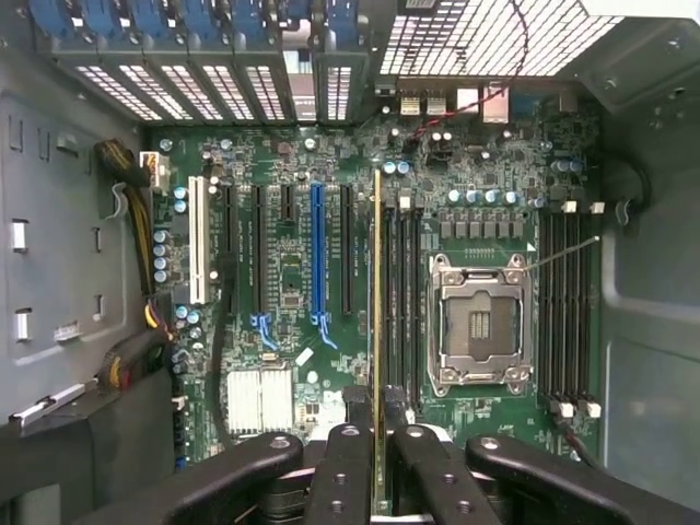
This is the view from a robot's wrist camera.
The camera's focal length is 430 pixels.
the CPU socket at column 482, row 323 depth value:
312 mm
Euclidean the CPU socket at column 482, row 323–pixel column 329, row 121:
180 mm
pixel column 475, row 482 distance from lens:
83 mm
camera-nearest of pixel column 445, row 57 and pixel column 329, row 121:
pixel column 445, row 57
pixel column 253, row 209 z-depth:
302 mm
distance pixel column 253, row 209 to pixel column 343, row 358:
124 mm
